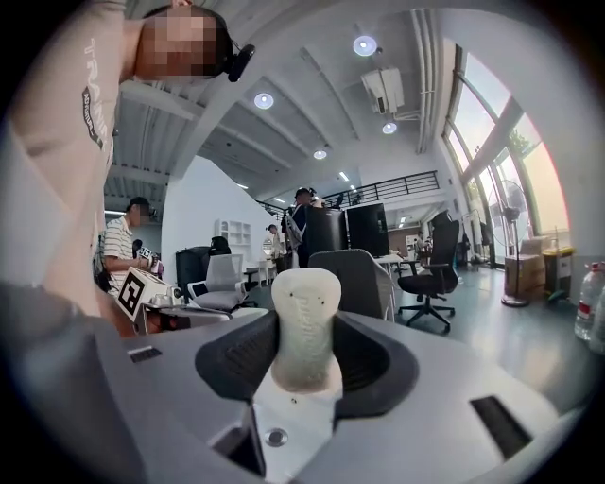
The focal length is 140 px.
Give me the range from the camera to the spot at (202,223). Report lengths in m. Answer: 2.748 meters
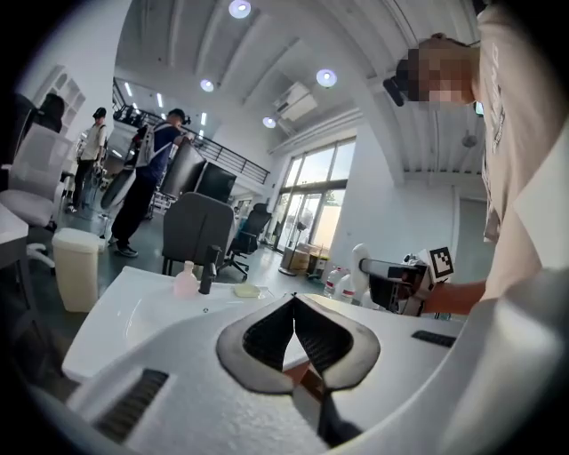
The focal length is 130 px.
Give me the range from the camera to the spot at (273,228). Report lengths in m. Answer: 5.080 meters
